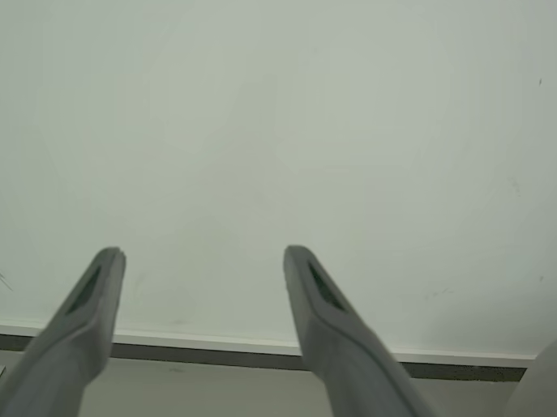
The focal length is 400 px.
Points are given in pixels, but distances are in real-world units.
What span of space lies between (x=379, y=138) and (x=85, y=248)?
52.8cm

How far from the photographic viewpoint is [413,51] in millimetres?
636

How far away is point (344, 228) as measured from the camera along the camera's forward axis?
725 millimetres

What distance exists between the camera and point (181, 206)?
0.657m

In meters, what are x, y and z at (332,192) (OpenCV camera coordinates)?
(0.087, -0.026, 0.695)

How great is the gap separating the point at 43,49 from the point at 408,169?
0.600m

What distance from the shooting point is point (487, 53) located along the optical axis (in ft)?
2.150

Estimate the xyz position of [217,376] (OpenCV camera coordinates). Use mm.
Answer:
(-117, 333, 758)

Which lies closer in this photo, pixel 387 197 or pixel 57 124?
pixel 57 124

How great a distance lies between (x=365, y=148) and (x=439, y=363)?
48.2 centimetres

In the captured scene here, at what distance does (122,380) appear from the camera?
69.6cm

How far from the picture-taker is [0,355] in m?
0.667

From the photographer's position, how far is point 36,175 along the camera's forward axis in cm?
59.1

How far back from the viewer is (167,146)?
0.617 metres

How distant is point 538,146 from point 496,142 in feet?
0.243

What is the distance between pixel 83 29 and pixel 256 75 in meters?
0.261

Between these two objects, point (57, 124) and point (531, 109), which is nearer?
point (57, 124)

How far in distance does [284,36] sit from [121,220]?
388mm

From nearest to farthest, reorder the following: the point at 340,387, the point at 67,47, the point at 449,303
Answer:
the point at 340,387 < the point at 67,47 < the point at 449,303

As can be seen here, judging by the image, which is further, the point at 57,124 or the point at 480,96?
the point at 480,96

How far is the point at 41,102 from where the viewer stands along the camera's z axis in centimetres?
55.5

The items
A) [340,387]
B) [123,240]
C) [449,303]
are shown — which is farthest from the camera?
[449,303]

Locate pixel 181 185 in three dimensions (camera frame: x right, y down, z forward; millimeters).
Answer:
(-161, -38, 645)
